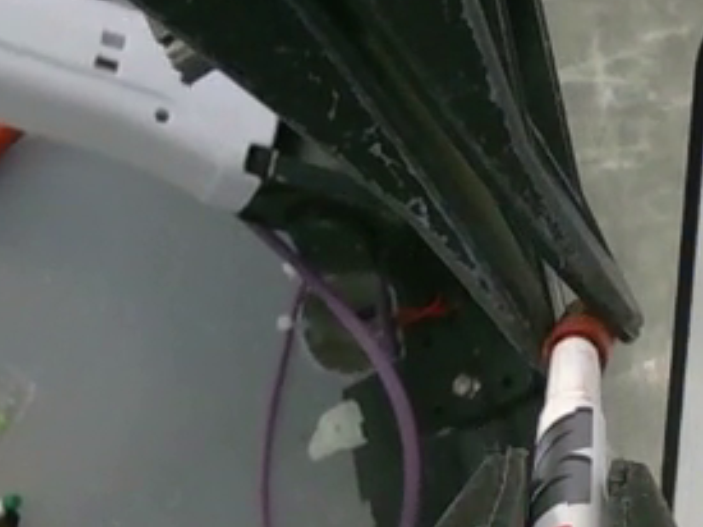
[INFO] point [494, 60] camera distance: 6.9 in
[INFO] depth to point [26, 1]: 18.1 in
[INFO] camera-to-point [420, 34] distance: 6.7 in
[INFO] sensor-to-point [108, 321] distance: 29.9 in
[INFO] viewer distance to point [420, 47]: 6.7 in
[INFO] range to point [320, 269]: 21.0 in
